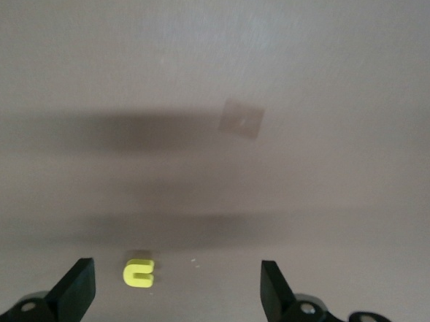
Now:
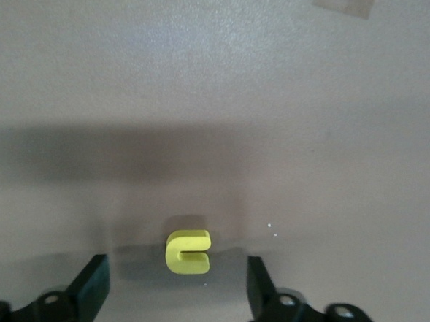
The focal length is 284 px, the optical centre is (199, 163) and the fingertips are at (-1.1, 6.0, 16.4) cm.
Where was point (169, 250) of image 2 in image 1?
[126, 271]
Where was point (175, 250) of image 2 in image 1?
[130, 272]
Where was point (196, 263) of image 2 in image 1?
[143, 280]
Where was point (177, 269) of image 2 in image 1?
[130, 283]
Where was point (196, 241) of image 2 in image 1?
[143, 267]
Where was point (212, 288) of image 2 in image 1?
[156, 296]
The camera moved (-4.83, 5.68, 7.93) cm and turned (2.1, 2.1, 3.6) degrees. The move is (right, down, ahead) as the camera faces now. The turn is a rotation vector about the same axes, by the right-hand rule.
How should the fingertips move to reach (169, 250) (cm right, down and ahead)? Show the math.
Match in image 1: (126, 271)
Lens distortion: small
Without the rotation = (126, 271) rotated by (-2.1, -2.1, -3.6) degrees = (121, 289)
Disparity in x = 121 − 169 = -48 px
Pixels from centre = 121 − 199 = -78 px
Depth = (focal length × move right − pixels from centre × move ahead) / disparity = (284 × (-4.83) − (-78) × 7.93) / (-48) = (-1371.72 − (-618.54)) / (-48) = -753.18 / (-48) = 15.7 cm
Right of the camera = (x − centre x) × depth / focal length = (169 − 199) × 15.7 / 284 = -1.7 cm
Down from the camera = (y − centre y) × depth / focal length = (250 − 163) × 15.7 / 284 = 4.8 cm
From the fingertips = (right, down, depth) − fingertips = (-1.7, 4.8, 15.7) − (-1.1, 6.0, 16.4) = (-0.6, -1.2, -0.7) cm
Would closing now pinch that exact spot? maybe
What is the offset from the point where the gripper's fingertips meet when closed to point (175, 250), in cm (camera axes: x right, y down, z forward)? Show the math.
Match in image 1: (130, 272)
Lens distortion: small
Without the rotation = (130, 272) rotated by (-2.1, -2.1, -3.6) degrees = (125, 290)
Disparity in x = 125 − 175 = -50 px
Pixels from centre = 125 − 199 = -74 px
Depth = (focal length × move right − pixels from centre × move ahead) / disparity = (284 × (-4.83) − (-74) × 7.93) / (-50) = (-1371.72 − (-586.82)) / (-50) = -784.9 / (-50) = 15.7 cm
Right of the camera = (x − centre x) × depth / focal length = (175 − 199) × 15.7 / 284 = -1.3 cm
Down from the camera = (y − centre y) × depth / focal length = (250 − 163) × 15.7 / 284 = 4.8 cm
From the fingertips = (right, down, depth) − fingertips = (-1.3, 4.8, 15.7) − (-1.1, 6.0, 16.4) = (-0.2, -1.2, -0.7) cm
Would closing now pinch that exact spot? maybe
